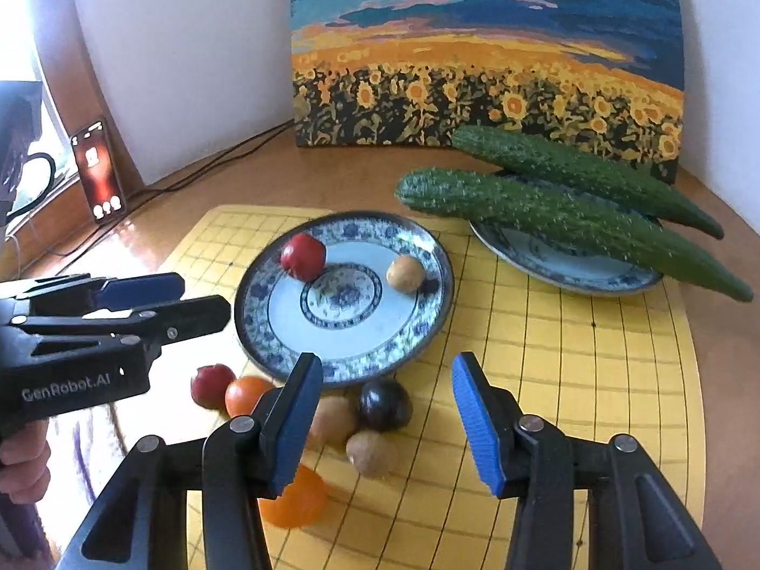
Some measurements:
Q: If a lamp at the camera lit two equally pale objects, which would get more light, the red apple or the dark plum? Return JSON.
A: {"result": "the dark plum"}
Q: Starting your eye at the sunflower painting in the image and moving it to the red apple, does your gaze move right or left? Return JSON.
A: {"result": "left"}
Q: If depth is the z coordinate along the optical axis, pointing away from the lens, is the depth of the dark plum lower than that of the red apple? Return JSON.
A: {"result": "yes"}
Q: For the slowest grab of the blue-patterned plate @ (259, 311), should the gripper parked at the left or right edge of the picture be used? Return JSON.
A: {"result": "right"}
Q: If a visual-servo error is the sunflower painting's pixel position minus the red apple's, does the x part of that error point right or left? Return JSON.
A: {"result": "right"}
